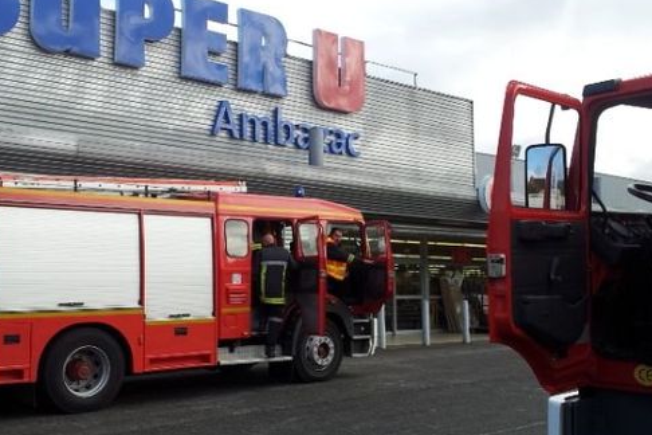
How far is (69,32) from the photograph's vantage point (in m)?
13.8

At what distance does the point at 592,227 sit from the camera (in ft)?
15.4

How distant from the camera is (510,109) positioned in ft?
14.7

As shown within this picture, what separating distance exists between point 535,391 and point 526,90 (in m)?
7.44

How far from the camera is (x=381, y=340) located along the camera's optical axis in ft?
59.7

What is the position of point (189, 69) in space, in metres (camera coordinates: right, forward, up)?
(-2.48, 15.49, 2.70)

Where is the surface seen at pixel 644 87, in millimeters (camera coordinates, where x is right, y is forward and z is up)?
(1646, 4448, 670)

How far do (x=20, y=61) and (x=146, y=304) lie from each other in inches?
213

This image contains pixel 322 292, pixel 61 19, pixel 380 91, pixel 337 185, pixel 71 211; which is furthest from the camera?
pixel 380 91

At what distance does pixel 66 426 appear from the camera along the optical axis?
876cm

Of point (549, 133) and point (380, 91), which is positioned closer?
point (549, 133)

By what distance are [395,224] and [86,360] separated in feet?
33.3

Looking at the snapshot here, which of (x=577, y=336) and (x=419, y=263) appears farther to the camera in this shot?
(x=419, y=263)

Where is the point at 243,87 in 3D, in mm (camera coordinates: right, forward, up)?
(-1580, 16322, 2480)

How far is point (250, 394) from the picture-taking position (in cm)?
1103

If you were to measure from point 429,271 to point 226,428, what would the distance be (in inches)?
515

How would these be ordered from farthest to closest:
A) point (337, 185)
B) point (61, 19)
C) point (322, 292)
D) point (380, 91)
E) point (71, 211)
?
point (380, 91)
point (337, 185)
point (61, 19)
point (322, 292)
point (71, 211)

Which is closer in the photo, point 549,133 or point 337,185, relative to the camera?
point 549,133

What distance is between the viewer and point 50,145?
13276mm

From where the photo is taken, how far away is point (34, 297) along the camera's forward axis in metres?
9.27

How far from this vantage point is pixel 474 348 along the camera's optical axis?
18190mm

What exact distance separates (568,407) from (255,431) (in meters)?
4.39

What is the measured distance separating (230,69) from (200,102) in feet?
3.24
